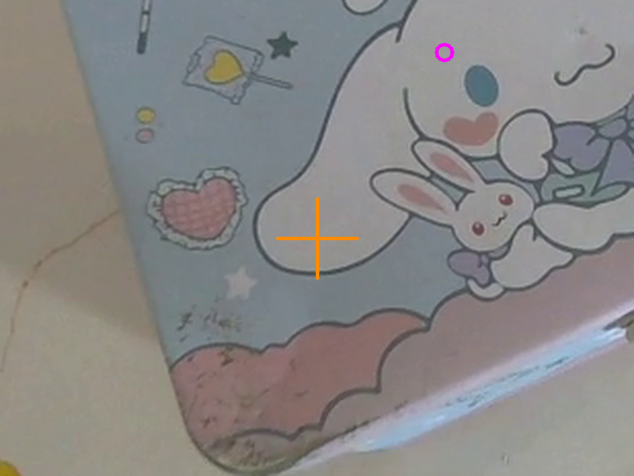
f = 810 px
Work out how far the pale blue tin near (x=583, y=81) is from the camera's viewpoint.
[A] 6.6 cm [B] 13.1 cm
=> B
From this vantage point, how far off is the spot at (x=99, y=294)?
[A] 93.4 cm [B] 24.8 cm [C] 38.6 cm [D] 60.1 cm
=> B
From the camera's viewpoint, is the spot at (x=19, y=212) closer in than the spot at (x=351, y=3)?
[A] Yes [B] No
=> B
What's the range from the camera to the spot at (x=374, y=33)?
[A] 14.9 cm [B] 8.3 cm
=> A
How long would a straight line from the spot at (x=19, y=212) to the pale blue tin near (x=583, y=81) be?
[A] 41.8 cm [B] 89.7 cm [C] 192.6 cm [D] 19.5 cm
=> D
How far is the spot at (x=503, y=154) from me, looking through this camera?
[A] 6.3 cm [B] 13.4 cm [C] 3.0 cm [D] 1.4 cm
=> B
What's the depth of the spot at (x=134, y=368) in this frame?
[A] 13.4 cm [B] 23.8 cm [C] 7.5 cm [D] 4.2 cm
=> B
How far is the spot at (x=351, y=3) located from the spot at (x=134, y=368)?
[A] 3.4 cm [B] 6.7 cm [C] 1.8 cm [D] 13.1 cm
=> D
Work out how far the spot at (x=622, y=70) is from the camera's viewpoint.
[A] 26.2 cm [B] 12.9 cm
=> B
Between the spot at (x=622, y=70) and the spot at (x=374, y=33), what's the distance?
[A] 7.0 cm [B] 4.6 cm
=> B
